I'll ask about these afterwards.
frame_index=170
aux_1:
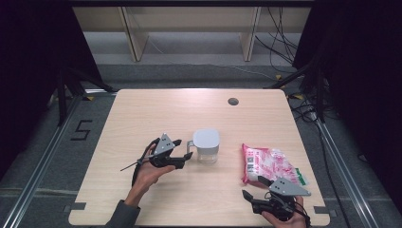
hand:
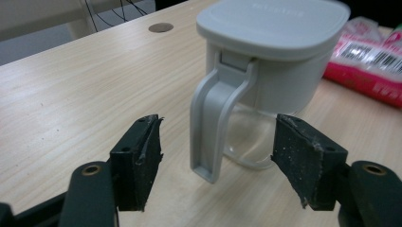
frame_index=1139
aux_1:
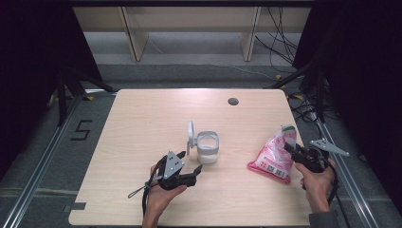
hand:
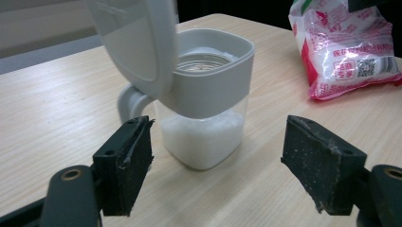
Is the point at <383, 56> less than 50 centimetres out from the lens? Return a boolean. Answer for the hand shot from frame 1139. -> true
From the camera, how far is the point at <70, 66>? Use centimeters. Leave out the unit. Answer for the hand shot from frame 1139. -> 36.9
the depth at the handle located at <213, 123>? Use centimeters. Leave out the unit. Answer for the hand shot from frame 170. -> 11.0
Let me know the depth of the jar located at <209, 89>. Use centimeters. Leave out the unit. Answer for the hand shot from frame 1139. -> 13.3
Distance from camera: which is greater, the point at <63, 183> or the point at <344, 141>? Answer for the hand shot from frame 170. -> point at <344, 141>
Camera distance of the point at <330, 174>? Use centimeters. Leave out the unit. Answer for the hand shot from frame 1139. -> 7.0
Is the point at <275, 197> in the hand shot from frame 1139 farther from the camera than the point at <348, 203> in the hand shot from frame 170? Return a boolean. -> true
